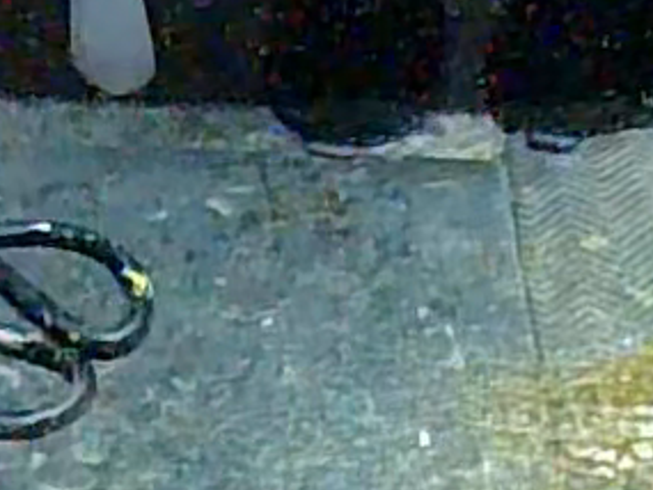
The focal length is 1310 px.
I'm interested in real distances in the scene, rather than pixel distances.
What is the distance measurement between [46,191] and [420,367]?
18.9cm

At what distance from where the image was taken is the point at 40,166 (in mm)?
601

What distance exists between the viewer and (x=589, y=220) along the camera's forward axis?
0.573 metres

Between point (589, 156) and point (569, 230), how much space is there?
4.6 centimetres

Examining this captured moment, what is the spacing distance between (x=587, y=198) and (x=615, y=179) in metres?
0.016

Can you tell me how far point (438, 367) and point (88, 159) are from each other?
19.4 centimetres

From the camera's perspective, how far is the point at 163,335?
1.757ft

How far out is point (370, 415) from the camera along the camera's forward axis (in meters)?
0.514

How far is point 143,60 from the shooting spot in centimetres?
62.4

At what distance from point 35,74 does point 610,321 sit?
0.968 ft

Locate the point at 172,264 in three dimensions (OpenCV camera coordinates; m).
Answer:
(-0.065, 0.008, 0.556)

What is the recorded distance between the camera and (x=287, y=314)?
543 millimetres

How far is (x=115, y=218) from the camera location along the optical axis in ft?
1.890

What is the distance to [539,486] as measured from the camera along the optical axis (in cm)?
48.8

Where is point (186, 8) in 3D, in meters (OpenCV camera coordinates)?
(-0.066, -0.112, 0.618)

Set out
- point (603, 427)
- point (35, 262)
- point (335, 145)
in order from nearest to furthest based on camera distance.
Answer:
point (603, 427) < point (35, 262) < point (335, 145)

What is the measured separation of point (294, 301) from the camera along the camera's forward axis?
1.795 feet

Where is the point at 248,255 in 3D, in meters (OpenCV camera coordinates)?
(-0.033, 0.004, 0.561)

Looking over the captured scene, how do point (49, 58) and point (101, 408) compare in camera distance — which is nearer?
point (101, 408)

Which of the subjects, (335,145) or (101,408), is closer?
(101,408)

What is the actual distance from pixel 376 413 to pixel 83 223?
0.520 ft

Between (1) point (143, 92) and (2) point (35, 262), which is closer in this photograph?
(2) point (35, 262)

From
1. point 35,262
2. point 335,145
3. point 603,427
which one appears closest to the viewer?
point 603,427
